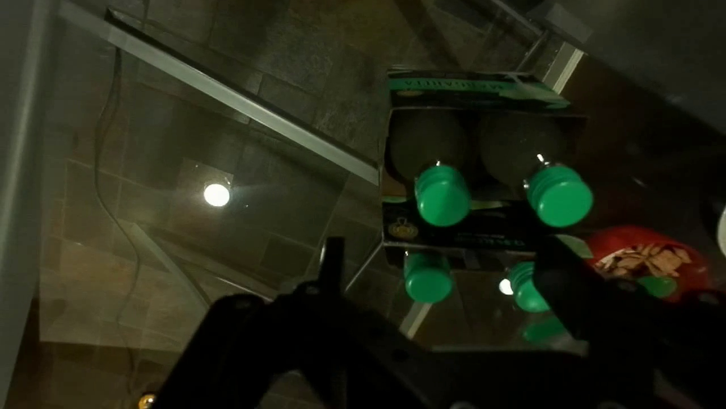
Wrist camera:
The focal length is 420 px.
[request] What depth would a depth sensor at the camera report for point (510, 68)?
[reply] 1.059 m
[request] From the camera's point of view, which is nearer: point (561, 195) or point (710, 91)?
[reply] point (561, 195)
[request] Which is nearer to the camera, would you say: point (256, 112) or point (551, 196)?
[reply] point (551, 196)
